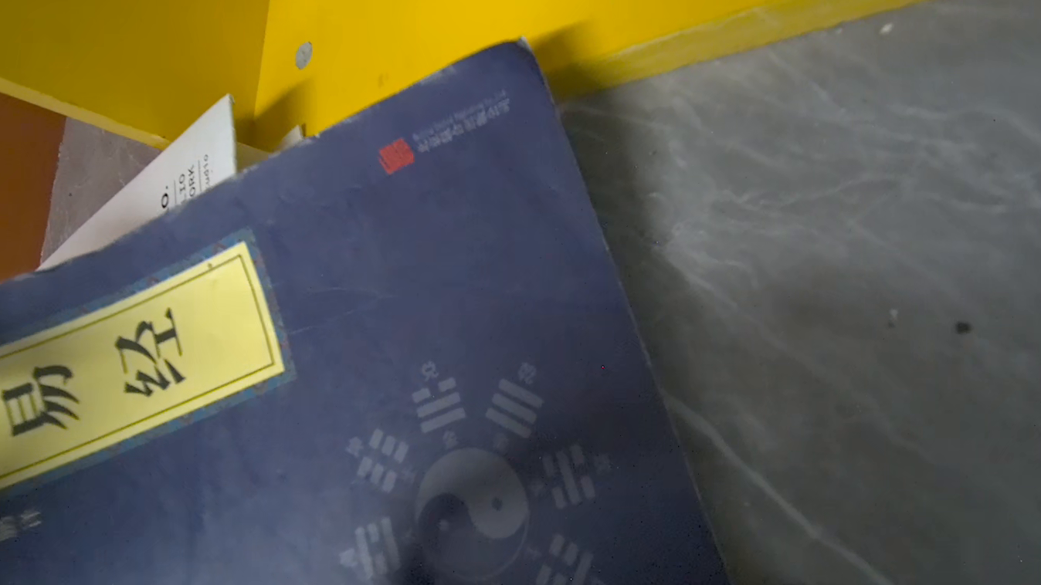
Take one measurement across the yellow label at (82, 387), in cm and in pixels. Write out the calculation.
Physical span ~ 3.0 cm
Edge pixels: (58, 326), (106, 448)
Span in pixels = sqrt((106 - 58)**2 + (448 - 326)**2) = 131 px
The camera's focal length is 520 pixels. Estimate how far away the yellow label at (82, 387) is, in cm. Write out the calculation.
Distance = focal length * physical span / span in pixels = 520 * 3.0 / 131 = 11.9 cm
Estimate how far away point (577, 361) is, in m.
0.102
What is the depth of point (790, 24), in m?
0.107
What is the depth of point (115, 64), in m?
0.171
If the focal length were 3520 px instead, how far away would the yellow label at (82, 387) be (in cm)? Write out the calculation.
Distance = focal length * physical span / span in pixels = 3520 * 3.0 / 131 = 80.6 cm
